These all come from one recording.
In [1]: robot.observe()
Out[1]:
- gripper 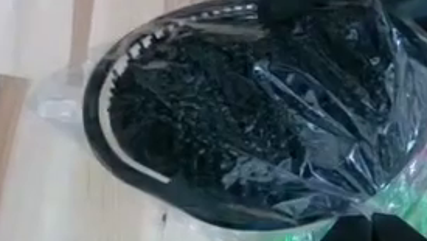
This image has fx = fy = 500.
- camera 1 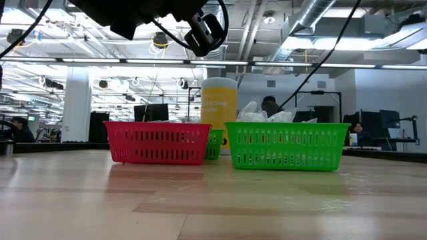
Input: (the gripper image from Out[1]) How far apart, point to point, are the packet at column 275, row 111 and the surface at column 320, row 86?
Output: 1.4 cm.
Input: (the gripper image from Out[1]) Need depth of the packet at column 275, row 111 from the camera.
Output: 13.1 cm.
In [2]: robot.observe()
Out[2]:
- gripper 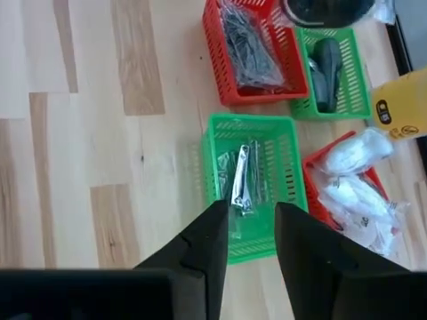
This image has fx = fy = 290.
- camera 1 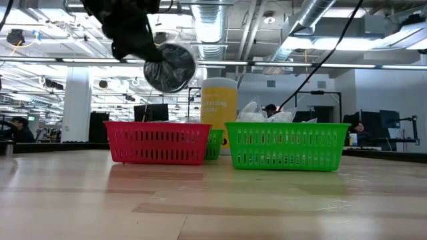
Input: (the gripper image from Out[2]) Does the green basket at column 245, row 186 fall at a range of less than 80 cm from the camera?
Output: Yes.
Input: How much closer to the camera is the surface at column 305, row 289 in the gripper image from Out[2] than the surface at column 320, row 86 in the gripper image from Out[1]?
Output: 5.6 cm.
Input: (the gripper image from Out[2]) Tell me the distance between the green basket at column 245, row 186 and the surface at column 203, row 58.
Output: 17.4 cm.
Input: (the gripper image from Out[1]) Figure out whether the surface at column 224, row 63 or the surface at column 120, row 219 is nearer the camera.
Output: The surface at column 224, row 63.
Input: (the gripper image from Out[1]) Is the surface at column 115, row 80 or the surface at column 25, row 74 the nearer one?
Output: The surface at column 115, row 80.
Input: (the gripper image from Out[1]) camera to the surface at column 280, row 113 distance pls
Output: 13.0 cm.
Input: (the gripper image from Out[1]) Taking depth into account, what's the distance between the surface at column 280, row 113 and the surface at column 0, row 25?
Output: 24.5 cm.
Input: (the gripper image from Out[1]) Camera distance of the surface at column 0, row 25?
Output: 32.6 cm.
